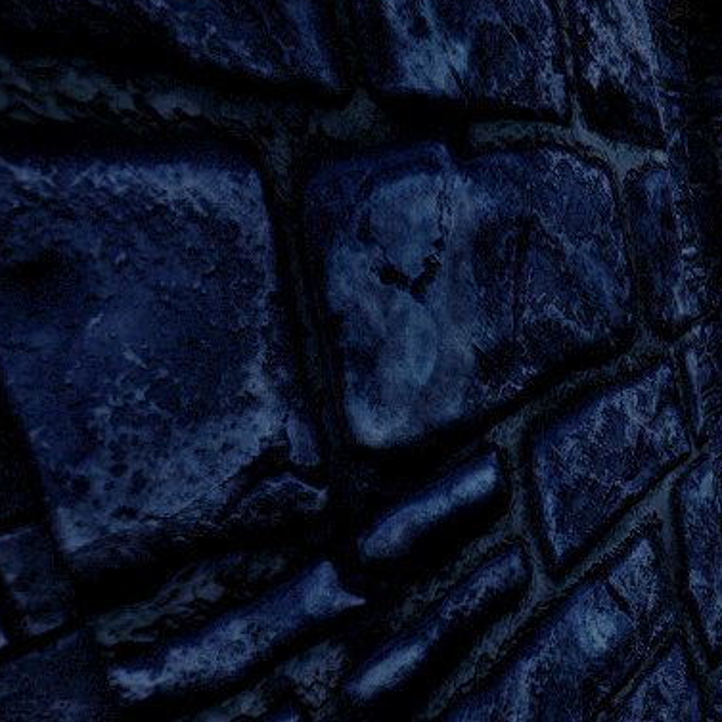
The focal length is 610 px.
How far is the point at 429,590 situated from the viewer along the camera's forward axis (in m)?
1.15

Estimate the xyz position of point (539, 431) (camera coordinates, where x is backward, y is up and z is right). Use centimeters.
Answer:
(-147, -18, 45)

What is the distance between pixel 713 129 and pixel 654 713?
736 cm

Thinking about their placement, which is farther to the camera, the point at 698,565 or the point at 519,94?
the point at 698,565

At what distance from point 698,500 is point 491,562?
4.32 feet

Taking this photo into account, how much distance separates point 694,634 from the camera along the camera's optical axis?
78.7 inches

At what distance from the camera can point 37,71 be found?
0.85 m

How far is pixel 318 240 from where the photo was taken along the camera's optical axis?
1097 millimetres

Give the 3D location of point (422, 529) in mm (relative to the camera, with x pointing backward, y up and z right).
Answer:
(-1162, -334, 123)

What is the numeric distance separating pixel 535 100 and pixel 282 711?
1.52 m

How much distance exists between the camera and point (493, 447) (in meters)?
1.34

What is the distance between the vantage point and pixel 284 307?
1.03 metres

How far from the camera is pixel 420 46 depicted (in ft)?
4.42

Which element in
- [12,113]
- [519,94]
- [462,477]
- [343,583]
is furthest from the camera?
[519,94]

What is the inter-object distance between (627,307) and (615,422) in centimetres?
38

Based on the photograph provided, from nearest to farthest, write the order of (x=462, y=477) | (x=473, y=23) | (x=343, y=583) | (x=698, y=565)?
(x=343, y=583) < (x=462, y=477) < (x=473, y=23) < (x=698, y=565)

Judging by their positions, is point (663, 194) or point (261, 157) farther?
point (663, 194)

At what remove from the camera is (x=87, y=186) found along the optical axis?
0.86m

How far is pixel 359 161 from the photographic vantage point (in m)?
1.19

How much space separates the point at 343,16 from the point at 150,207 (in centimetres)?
57

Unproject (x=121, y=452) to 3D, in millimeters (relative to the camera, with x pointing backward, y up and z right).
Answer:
(-839, -127, -306)

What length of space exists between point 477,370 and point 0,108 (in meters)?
0.90

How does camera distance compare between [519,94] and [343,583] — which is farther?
[519,94]
